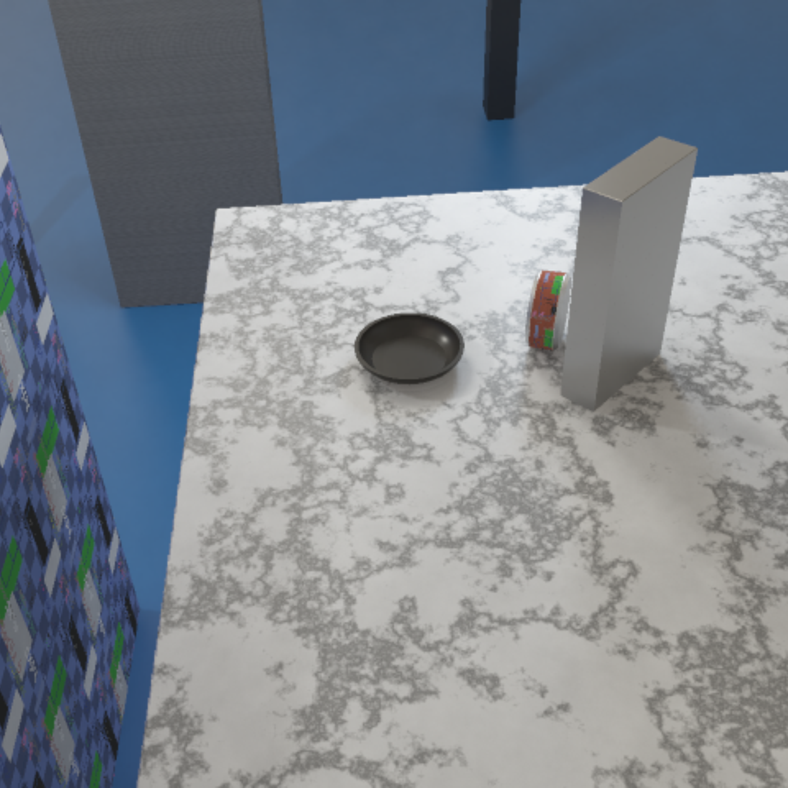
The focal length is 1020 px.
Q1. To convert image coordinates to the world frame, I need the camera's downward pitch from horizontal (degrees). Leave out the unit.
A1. 40

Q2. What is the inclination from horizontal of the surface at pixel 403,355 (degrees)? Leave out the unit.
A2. 0

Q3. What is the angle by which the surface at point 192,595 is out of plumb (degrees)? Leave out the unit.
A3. 90

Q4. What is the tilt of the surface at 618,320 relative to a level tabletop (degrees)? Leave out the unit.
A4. 90

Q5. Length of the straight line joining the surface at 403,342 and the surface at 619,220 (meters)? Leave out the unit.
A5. 0.320

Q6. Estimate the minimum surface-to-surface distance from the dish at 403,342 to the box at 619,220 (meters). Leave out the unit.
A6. 0.110

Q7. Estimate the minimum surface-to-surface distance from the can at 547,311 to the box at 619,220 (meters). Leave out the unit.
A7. 0.034

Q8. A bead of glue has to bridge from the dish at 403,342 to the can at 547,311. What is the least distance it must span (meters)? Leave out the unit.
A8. 0.065

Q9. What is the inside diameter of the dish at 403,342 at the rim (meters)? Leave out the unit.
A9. 0.111

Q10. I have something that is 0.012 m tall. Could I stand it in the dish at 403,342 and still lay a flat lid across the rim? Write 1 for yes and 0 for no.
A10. 1

